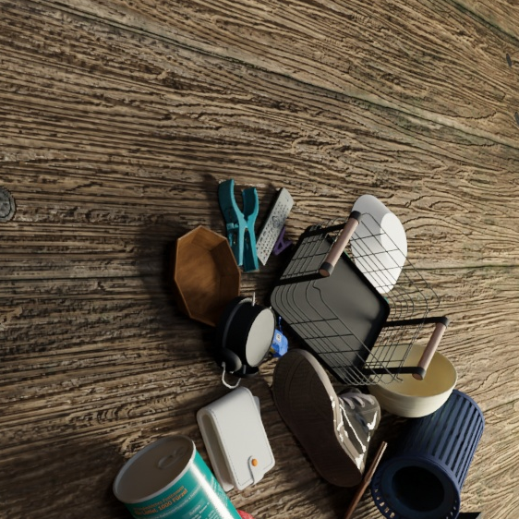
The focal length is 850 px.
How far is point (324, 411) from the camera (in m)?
1.171
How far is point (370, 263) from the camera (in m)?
1.402
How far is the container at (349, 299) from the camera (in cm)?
122.5
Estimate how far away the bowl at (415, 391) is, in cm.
138.5
